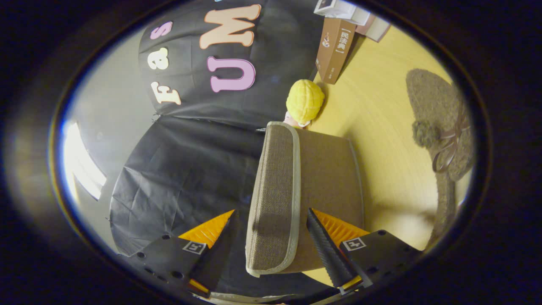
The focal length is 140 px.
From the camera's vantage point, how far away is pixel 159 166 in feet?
2.571

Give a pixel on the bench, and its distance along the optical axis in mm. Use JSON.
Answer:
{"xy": [381, 127], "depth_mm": 186}

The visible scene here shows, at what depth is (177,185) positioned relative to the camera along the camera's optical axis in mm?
746

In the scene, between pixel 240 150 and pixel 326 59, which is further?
pixel 240 150

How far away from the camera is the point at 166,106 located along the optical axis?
900 millimetres

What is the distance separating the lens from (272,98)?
0.793m

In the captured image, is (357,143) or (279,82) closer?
(357,143)

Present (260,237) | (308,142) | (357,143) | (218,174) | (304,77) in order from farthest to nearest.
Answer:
(218,174), (304,77), (357,143), (308,142), (260,237)

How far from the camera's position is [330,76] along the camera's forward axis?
0.310 meters

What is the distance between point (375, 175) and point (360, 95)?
0.657 feet

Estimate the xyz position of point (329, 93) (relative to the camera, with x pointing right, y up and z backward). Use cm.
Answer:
(17.3, 23.1, -36.6)

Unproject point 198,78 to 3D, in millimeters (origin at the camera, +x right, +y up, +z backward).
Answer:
(-493, 595, -658)

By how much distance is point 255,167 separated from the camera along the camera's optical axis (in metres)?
0.889

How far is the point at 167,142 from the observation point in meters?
0.901

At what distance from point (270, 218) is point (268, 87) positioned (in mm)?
801

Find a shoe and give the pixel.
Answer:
[444,127]

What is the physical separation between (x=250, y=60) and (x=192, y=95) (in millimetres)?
543

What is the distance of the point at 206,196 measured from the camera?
2.447ft

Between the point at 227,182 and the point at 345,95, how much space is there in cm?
79.4

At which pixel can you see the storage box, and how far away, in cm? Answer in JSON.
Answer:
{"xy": [305, 190], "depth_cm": 17.1}
